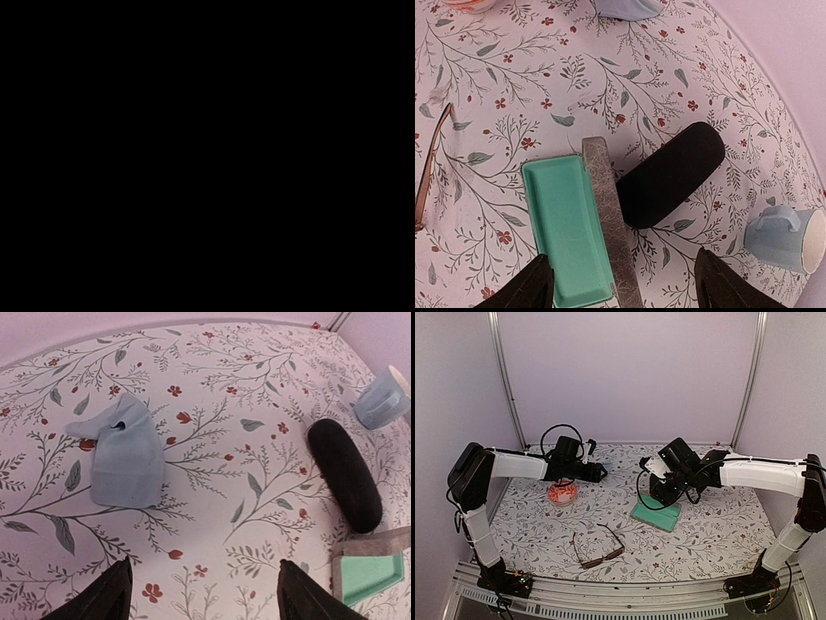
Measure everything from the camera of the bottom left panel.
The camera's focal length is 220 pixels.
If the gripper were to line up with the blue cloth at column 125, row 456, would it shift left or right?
left

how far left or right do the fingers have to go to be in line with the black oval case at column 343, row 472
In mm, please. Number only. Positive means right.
164

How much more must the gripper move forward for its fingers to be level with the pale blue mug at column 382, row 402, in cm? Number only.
20.6

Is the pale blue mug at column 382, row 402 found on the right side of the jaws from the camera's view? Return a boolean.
True

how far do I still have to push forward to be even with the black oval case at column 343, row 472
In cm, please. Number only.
13.4

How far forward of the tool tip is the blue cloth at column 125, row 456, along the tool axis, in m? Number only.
0.117

